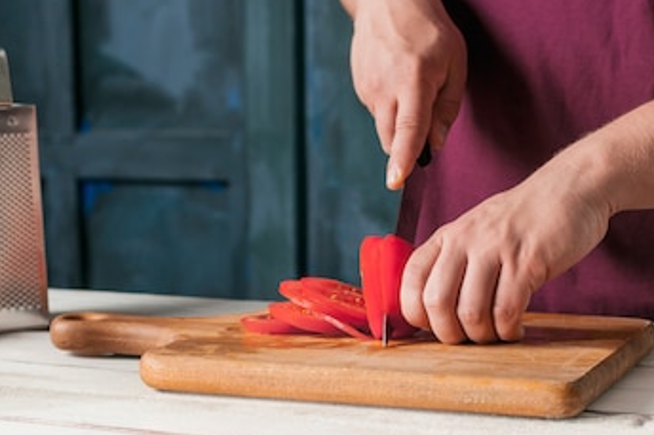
<question>What is the true 3D distance from the sliced red pepper @ column 384, row 283 to the spot at pixel column 544, row 80 in meters? Just the number.</question>
<answer>0.44</answer>
<question>Which is closer: the sliced red pepper @ column 384, row 283, the spot at pixel column 544, row 80?</question>
<answer>sliced red pepper @ column 384, row 283</answer>
<question>Guess how far the spot at pixel column 637, row 297 is from the lens. Use meters. Just the number.</question>
<answer>1.84</answer>
<question>How far is the spot at pixel column 506, row 289 from me, looking through this camera in meters? Just the number.</question>
<answer>1.47</answer>
<question>Range to the spot at pixel column 611, row 194 in meters? Just the number.</question>
<answer>1.55</answer>
